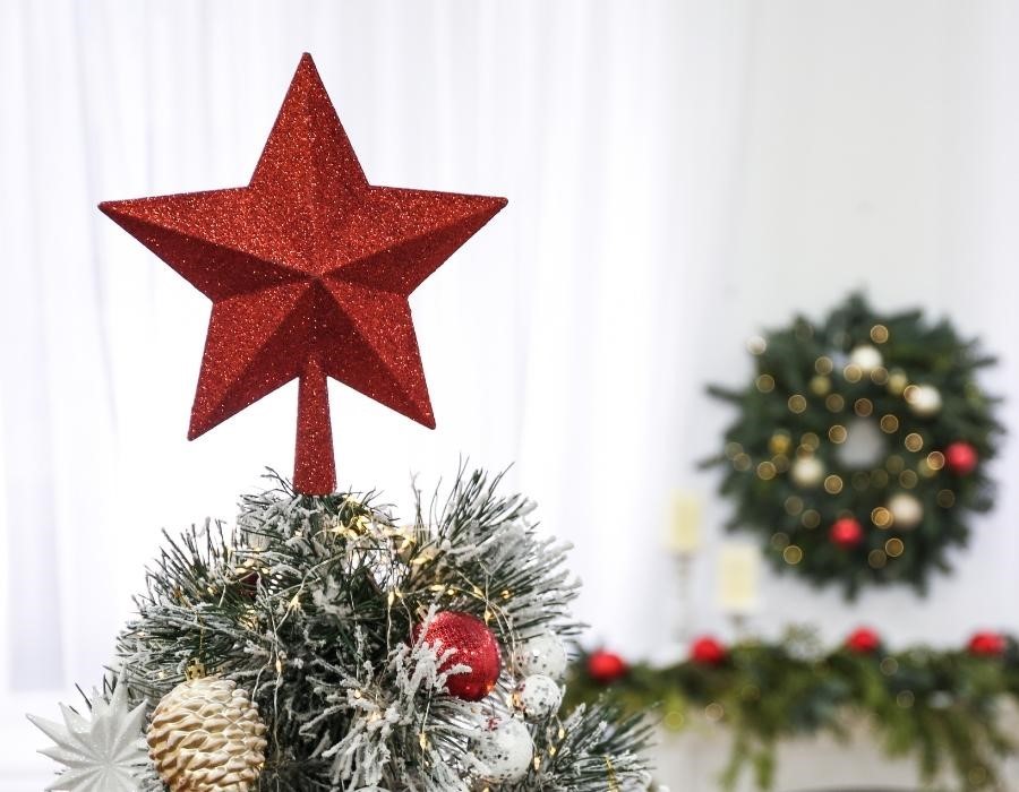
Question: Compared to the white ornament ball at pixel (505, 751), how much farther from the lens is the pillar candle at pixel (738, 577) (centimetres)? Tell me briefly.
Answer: Approximately 152.1 centimetres.

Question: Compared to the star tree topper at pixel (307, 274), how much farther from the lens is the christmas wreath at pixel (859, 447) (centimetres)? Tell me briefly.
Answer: Approximately 171.4 centimetres.

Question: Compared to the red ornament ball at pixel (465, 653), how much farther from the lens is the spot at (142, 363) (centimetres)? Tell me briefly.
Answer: Approximately 98.6 centimetres.

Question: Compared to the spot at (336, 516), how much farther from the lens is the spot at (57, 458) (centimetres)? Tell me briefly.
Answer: Approximately 95.0 centimetres.

